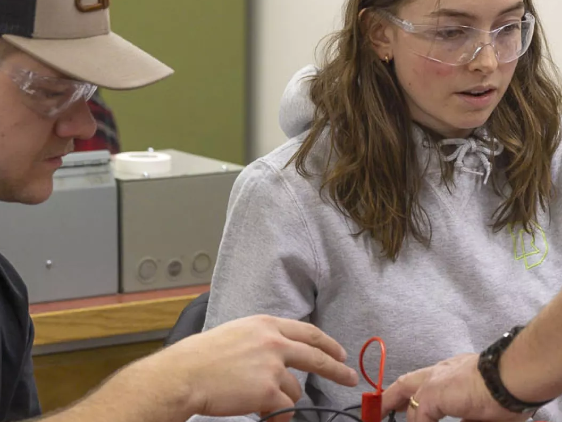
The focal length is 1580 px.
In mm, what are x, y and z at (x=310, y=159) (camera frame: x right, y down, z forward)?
(40, -68, 2107)

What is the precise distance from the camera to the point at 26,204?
1747 mm

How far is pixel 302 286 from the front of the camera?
2.06 m

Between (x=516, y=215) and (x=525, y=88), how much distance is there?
0.61ft

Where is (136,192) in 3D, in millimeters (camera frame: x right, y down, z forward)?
(-258, -34, 2924)

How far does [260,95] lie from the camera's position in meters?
4.67

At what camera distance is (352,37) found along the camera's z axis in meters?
2.12

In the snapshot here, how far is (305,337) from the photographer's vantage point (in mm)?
1637

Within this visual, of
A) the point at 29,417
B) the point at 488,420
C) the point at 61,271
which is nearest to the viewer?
the point at 488,420

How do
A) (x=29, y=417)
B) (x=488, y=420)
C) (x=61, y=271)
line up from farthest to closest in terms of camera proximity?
1. (x=61, y=271)
2. (x=29, y=417)
3. (x=488, y=420)

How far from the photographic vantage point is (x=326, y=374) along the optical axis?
1.62 metres

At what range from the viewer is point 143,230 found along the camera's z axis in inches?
117

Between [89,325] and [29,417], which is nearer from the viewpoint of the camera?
[29,417]

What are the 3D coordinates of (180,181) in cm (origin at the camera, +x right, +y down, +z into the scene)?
(-18, -5, 294)

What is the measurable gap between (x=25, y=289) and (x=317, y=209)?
0.39 meters

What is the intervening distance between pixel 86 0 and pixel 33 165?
0.18m

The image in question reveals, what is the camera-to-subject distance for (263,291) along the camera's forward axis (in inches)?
79.7

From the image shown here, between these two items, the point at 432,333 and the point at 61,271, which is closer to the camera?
the point at 432,333

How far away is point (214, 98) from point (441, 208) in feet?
8.22

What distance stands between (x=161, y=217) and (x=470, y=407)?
161 centimetres

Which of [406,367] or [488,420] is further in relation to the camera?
[406,367]

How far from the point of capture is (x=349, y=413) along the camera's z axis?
174cm

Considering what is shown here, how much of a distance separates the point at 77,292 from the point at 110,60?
1.36 m
